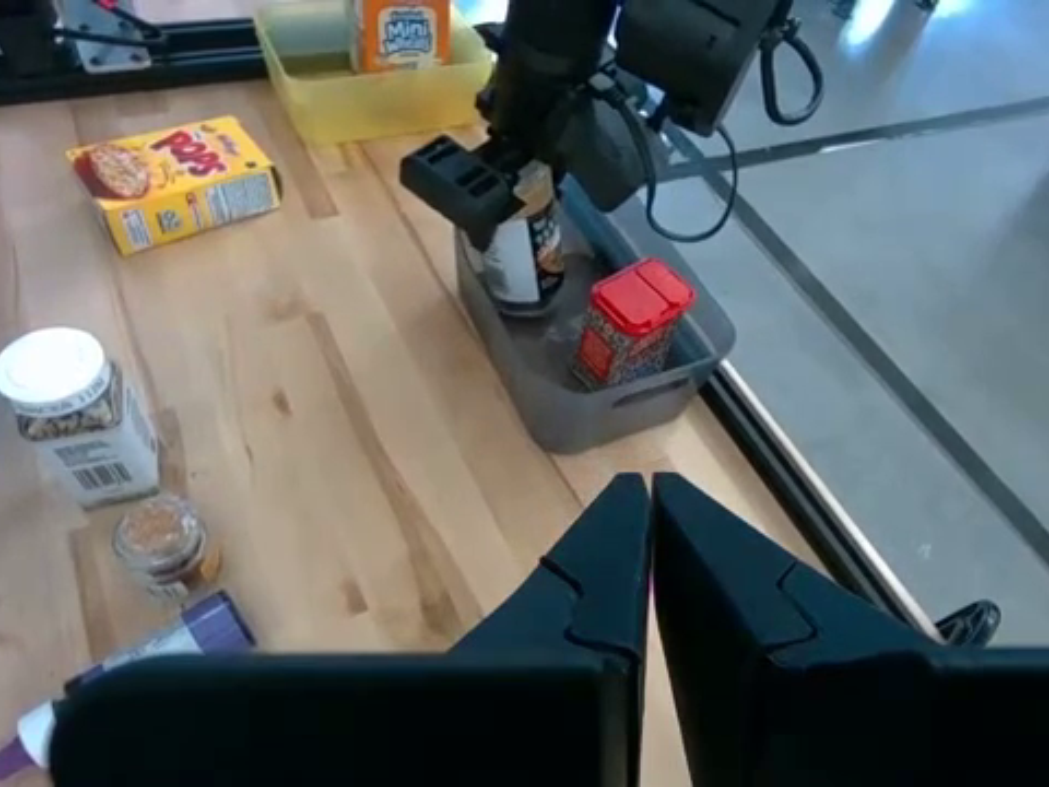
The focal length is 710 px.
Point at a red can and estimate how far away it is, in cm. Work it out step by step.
Position in the image: (645, 296)
Edge pixels: (589, 306), (670, 344)
Apparent size = sqrt((670 - 589)^2 + (344 - 306)^2) = 89 px
Physical size: about 6.0 cm
Depth = focal length * physical size / apparent size = 710 * 6.0 / 89 = 47.9 cm
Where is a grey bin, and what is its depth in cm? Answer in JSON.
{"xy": [578, 418], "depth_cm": 44.8}
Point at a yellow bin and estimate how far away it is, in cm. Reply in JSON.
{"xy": [344, 106], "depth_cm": 59.8}
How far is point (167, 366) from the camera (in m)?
0.465
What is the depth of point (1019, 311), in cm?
212.0
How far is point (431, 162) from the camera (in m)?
0.392
